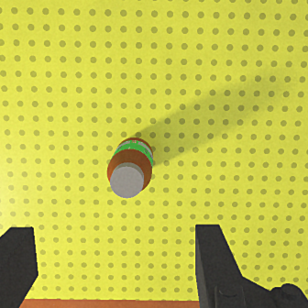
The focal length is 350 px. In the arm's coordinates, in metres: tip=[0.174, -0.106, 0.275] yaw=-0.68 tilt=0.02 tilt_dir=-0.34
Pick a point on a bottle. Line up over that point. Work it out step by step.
Bottle: pixel (130, 168)
Where the gripper would land: (145, 124)
Offset right in the image ≈ -0.011 m
Offset up in the image ≈ -0.023 m
Image right, in the arm's axes = (cos(yaw), sin(yaw)) = (cos(-0.68), sin(-0.68)) = (0.778, -0.629)
Image up, in the arm's axes = (-sin(yaw), cos(yaw)) = (0.629, 0.778)
Move = offset right × image right + offset up × image up = -0.011 × (0.778, -0.629) + (-0.023) × (0.629, 0.778) = (-0.023, -0.011) m
New position = tip + move = (0.174, -0.106) + (-0.023, -0.011) = (0.151, -0.117) m
Distance to move = √((-0.023)² + (-0.011)²) = 0.025 m
Lined up to begin with (within 0.02 m)? 0.025 ≥ 0.02, so no
